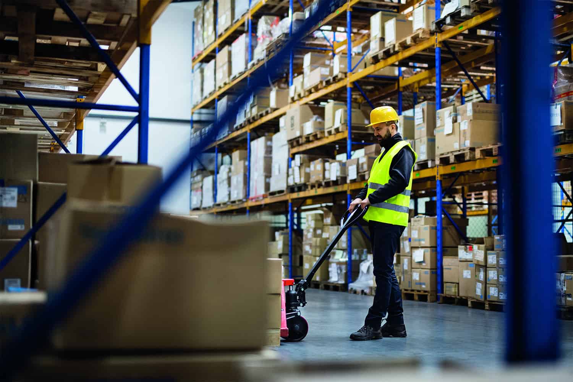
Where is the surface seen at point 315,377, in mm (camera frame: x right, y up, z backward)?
(71, -453, -1601)

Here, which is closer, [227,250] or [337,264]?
[227,250]

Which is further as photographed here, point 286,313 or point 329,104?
point 329,104

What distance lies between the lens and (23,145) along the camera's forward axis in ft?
11.5

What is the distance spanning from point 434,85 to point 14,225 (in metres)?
10.00

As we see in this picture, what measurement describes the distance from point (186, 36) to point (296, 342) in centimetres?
1713

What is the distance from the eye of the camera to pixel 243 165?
15445 millimetres

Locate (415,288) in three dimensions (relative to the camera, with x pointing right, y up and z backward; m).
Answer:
(1.86, -1.41, -9.48)

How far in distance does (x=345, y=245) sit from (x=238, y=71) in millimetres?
5605

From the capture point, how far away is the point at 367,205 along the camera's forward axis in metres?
5.46

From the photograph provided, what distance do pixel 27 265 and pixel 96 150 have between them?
1622 cm

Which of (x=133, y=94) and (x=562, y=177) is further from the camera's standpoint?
(x=562, y=177)

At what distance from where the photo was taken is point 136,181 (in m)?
2.53

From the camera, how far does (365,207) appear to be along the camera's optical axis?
216 inches

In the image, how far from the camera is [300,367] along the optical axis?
5.71 ft

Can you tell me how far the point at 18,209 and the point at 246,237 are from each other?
62.8 inches

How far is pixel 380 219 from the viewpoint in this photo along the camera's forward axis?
5473 mm

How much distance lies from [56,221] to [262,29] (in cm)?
1235

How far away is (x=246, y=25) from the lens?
613 inches

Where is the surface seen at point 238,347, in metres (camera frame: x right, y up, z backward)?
(-0.16, -0.53, -2.24)

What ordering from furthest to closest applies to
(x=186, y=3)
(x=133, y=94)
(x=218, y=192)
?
(x=186, y=3) > (x=218, y=192) > (x=133, y=94)

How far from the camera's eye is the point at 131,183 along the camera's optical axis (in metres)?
2.52

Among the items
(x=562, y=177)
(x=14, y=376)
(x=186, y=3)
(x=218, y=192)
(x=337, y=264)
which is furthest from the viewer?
(x=186, y=3)
